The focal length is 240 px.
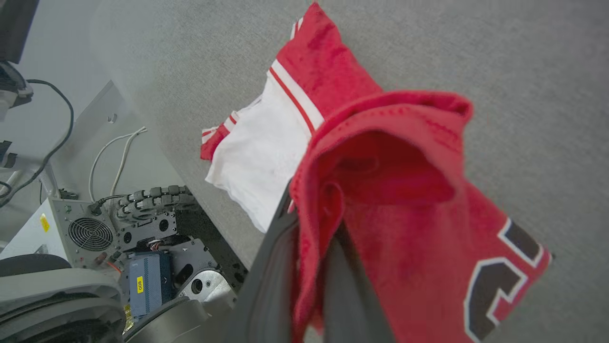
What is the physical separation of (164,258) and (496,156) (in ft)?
1.63

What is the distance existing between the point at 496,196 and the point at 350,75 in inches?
5.54

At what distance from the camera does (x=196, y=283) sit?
0.41 metres

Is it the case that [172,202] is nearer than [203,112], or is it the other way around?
[203,112]

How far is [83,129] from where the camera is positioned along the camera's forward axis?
2.733ft

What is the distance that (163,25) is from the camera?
12.04 inches

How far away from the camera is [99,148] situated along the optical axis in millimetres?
791

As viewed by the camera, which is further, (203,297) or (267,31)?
(203,297)

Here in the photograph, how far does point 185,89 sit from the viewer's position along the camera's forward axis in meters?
0.27

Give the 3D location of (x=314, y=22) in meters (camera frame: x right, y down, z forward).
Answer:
(0.011, -0.137, 0.218)

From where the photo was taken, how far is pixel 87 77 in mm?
813

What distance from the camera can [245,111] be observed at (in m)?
0.23

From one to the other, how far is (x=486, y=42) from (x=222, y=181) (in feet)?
0.84

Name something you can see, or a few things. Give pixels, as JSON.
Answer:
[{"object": "garment", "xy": [394, 190]}]

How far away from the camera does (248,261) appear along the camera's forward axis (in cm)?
21.8

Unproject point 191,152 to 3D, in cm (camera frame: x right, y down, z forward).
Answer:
(-12.1, -1.8, 25.3)

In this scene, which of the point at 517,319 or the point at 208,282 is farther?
the point at 208,282

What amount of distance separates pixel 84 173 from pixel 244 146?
0.91 m
